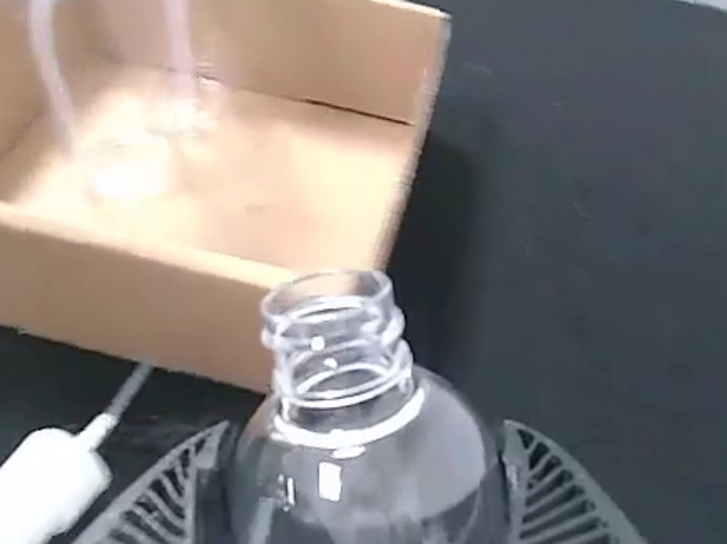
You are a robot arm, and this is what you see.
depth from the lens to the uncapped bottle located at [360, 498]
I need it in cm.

It's about 10.1 cm away.

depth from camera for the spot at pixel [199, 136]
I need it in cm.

The depth is 30.2 cm.

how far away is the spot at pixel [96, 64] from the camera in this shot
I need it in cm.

The spot at pixel [96, 64] sits about 32.3 cm away.

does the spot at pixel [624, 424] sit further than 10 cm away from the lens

yes

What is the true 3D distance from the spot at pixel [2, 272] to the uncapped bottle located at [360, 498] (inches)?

Close to 6.1 in.

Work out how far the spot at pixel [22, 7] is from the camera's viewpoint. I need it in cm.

Somewhere near 28.3 cm.

